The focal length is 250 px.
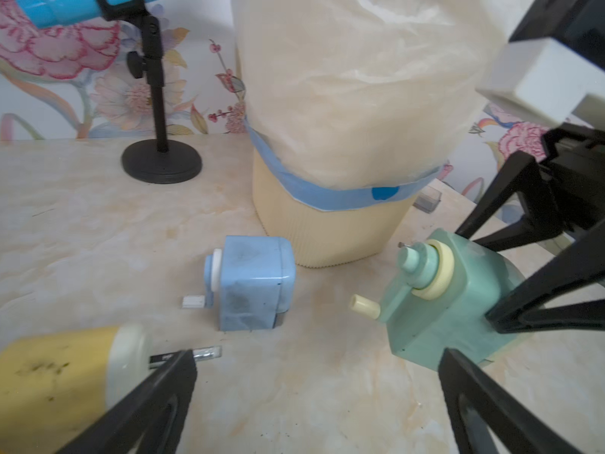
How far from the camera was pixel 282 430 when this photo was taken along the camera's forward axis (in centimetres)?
20.5

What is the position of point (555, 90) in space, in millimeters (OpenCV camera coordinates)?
(88, -44, 81)

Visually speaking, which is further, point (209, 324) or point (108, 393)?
point (209, 324)

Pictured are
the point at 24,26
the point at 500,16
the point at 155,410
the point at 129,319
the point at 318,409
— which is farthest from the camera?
the point at 24,26

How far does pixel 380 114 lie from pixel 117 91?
0.44 m

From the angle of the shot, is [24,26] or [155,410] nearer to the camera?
[155,410]

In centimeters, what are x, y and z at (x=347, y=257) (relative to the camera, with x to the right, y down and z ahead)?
(6.2, 3.8, 33.9)

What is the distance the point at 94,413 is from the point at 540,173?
0.28 metres

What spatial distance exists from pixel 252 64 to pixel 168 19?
282mm

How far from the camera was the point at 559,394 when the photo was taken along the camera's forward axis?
0.27m

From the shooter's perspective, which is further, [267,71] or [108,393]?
[267,71]

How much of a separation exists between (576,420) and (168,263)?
471 mm

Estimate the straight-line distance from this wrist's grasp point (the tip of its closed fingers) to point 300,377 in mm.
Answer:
161

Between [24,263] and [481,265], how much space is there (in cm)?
38.8

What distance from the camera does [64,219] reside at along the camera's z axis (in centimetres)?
31.1

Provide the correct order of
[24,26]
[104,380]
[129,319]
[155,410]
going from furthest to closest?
1. [24,26]
2. [129,319]
3. [104,380]
4. [155,410]

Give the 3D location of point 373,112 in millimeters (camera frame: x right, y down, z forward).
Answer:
(58, -86, 198)

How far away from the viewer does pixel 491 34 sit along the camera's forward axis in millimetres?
173

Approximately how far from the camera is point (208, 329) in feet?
0.83

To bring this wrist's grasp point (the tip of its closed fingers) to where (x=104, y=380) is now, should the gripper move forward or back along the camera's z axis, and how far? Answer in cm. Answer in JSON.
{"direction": "forward", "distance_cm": 4.3}

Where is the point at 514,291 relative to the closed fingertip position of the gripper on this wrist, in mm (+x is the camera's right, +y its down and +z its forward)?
(96, -19, 21)

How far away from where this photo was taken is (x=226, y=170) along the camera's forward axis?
463mm

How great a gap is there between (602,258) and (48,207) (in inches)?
18.66

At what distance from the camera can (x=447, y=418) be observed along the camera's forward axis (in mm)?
234

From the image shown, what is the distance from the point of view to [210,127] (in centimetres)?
54.2

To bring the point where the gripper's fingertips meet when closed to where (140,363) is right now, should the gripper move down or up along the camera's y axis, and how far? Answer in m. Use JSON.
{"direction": "down", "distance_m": 0.023}

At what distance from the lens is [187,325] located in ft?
0.82
